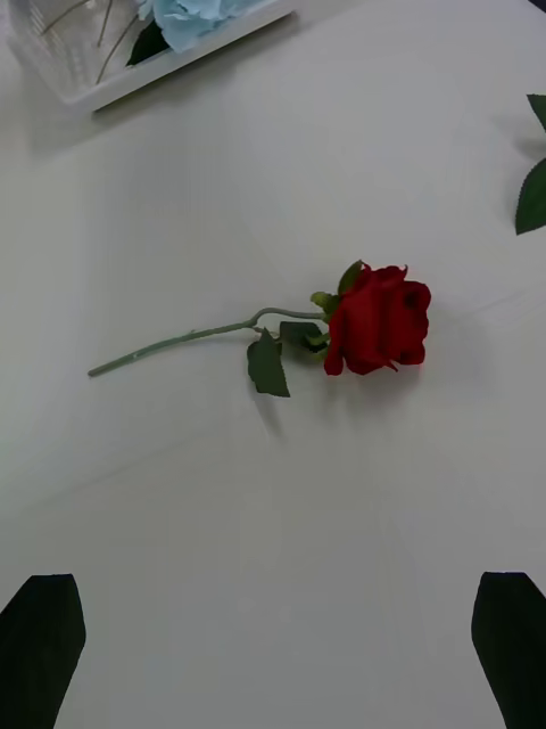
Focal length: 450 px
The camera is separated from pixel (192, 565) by 13 in.
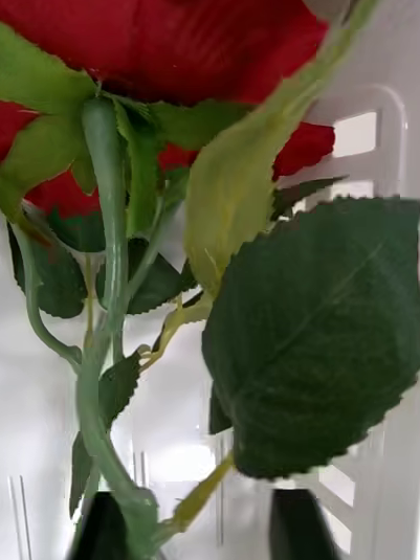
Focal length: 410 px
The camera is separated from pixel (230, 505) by 9 in.
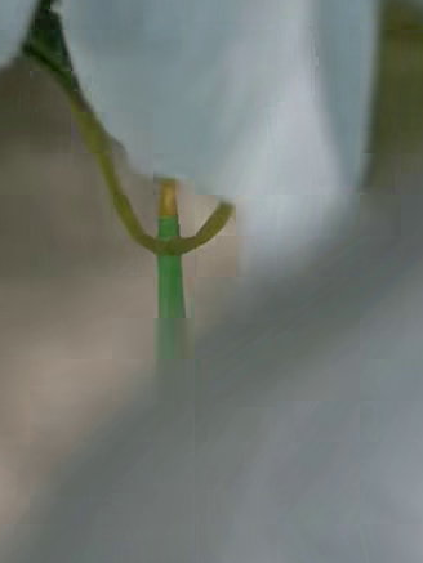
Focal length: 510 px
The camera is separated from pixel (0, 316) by 4 in.
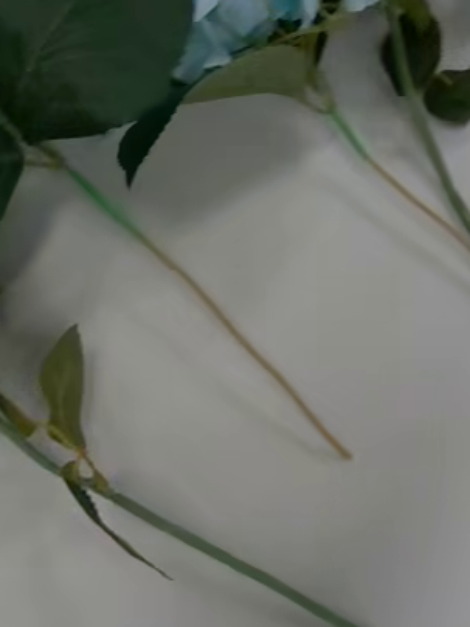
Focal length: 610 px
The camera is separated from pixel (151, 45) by 9 in.
